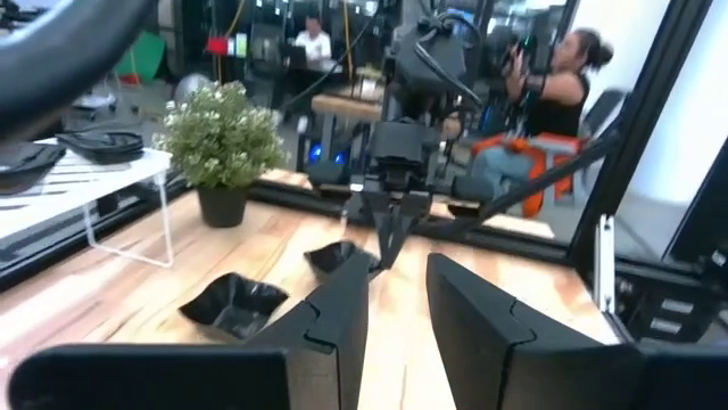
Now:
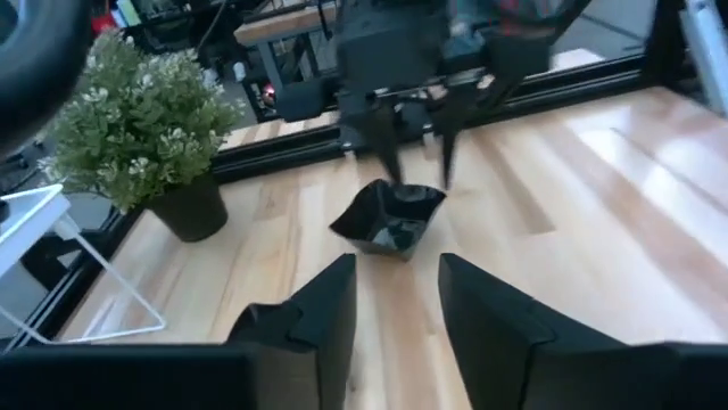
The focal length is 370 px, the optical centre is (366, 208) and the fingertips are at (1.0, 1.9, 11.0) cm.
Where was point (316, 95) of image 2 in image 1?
[338, 173]
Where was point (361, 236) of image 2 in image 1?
[324, 268]
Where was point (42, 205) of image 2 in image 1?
[157, 161]
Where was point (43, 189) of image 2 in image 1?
[161, 152]
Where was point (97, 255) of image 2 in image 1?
[164, 204]
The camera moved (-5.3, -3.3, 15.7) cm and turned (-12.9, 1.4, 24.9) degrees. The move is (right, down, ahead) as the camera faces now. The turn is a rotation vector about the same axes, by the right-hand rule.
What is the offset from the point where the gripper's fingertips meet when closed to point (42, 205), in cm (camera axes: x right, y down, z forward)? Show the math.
Same point in image 1: (157, 161)
Lens distortion: small
Corrected for the turn = (157, 161) rotated by (12.9, -1.4, -24.9) degrees = (121, 175)
Disparity in x = 121 − 42 = 79 px
Pixels from centre = 121 − 366 = -245 px
Depth = (focal length × move right − pixels from centre × move ahead) ÷ disparity = (370 × (-5.3) − (-245) × 15.7) ÷ 79 = (-1961 − (-3846.5)) ÷ 79 = 1885.5 ÷ 79 = 23.9 cm
Right of the camera ≈ -21.3 cm
Down from the camera ≈ -0.2 cm
Offset = (right, down, depth) − fingertips = (-21.3, -0.2, 23.9) − (1.0, 1.9, 11.0) = (-22.3, -2.1, 12.9) cm
Between the fingers? no
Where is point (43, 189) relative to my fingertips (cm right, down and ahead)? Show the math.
Same point in image 1: (161, 152)
Lens distortion: small
Corrected for the turn = (161, 152) rotated by (12.9, -1.4, -24.9) degrees = (119, 165)
Disparity in x = 119 − 43 = 76 px
Pixels from centre = 119 − 366 = -247 px
Depth = (focal length × move right − pixels from centre × move ahead) ÷ disparity = (370 × (-5.3) − (-247) × 15.7) ÷ 76 = (-1961 − (-3877.9)) ÷ 76 = 1916.9 ÷ 76 = 25.2 cm
Right of the camera ≈ -22.3 cm
Down from the camera ≈ -1.3 cm
Offset = (right, down, depth) − fingertips = (-22.3, -1.3, 25.2) − (1.0, 1.9, 11.0) = (-23.3, -3.2, 14.2) cm
Between the fingers? no
